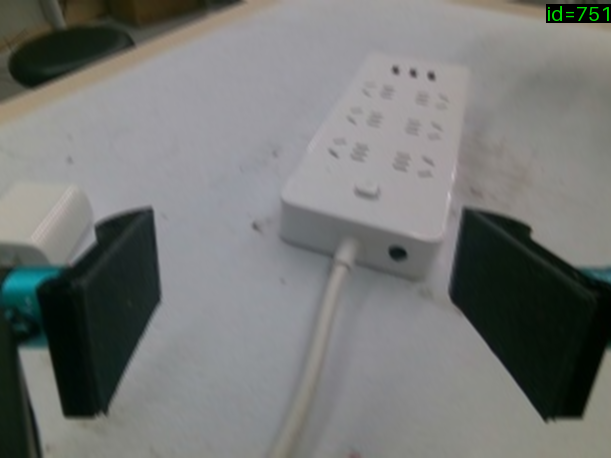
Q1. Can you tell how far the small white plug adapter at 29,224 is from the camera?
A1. roughly 20.1 cm

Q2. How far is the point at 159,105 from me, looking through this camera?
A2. roughly 34.7 cm

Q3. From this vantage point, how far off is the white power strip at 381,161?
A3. roughly 24.9 cm

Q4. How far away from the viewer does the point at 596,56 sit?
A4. roughly 45.0 cm

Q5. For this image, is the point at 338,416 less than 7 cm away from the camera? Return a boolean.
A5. false

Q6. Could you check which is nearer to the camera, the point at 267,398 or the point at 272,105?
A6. the point at 267,398

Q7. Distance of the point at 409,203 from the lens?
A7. roughly 22.3 cm

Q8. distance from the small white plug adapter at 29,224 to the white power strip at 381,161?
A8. roughly 19.6 cm

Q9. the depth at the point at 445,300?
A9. roughly 21.6 cm

